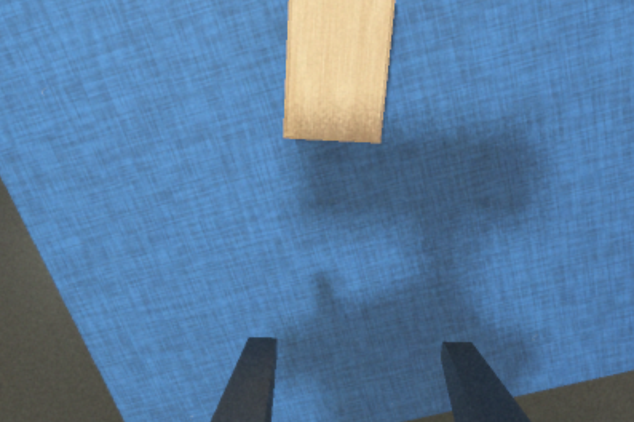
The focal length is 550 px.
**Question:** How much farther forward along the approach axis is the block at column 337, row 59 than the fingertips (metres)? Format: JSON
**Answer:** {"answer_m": 0.097}

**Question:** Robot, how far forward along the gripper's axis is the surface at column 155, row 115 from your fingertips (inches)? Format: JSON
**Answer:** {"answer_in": 5.1}

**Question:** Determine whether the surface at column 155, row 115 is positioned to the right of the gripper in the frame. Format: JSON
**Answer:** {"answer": false}

